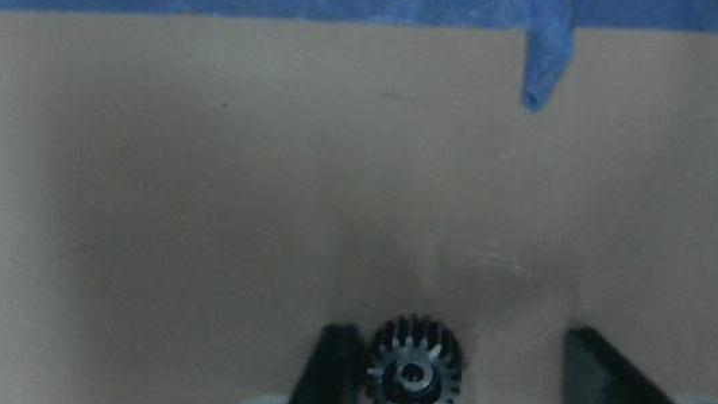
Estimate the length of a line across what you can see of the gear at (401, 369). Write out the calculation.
Physical size ≈ 2.1 cm
Opposite edges: (367, 369), (460, 369)
Apparent size = 460 - 367 = 93 px
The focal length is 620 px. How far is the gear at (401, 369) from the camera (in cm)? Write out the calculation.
Distance from the camera = focal length · physical size / apparent size = 620 · 2.1 / 93 = 14.0 cm
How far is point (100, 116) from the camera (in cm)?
13.8
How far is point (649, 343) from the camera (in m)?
0.142
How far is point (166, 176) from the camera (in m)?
0.140
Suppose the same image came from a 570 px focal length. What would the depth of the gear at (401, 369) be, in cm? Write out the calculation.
Distance from the camera = focal length · physical size / apparent size = 570 · 2.1 / 93 = 12.9 cm
